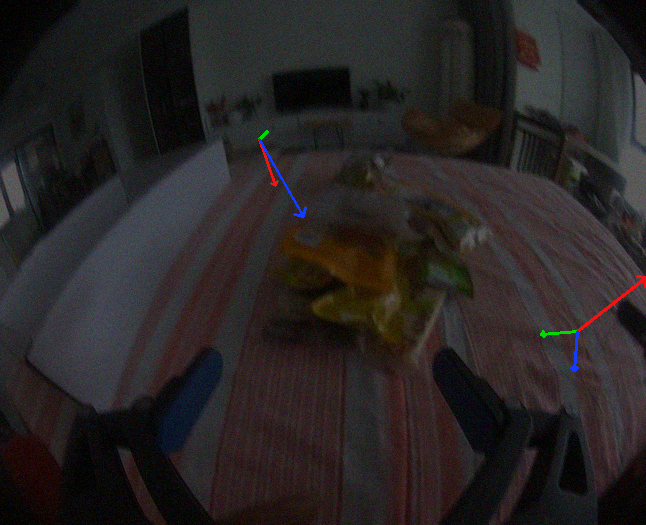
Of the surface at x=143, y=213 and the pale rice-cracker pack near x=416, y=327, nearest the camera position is the pale rice-cracker pack near x=416, y=327.
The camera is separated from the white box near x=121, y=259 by 0.176 meters.
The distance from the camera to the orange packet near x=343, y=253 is 0.187 meters.
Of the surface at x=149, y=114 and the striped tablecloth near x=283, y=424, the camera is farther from the surface at x=149, y=114.
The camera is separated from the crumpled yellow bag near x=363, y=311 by 0.161 meters.
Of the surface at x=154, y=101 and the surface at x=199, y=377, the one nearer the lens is the surface at x=199, y=377.
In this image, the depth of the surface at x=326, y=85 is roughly 2.142 meters.
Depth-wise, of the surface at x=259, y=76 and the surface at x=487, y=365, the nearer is the surface at x=487, y=365.
